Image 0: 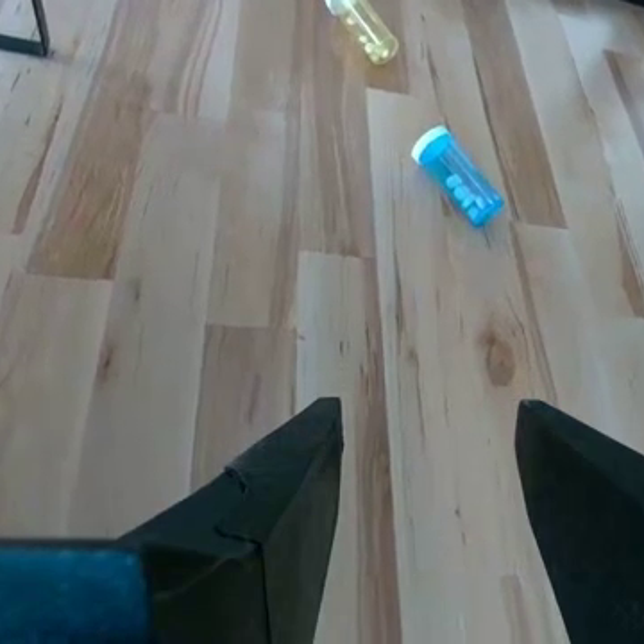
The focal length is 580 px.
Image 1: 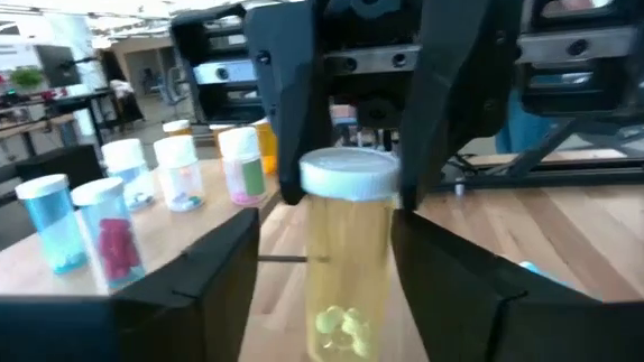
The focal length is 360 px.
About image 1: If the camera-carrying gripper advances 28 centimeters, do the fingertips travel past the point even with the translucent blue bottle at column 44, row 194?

yes

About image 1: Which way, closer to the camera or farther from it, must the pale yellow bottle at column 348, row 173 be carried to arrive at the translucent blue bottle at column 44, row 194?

farther

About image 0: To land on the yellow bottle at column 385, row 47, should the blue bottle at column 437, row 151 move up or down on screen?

up

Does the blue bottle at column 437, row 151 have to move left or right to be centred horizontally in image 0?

left

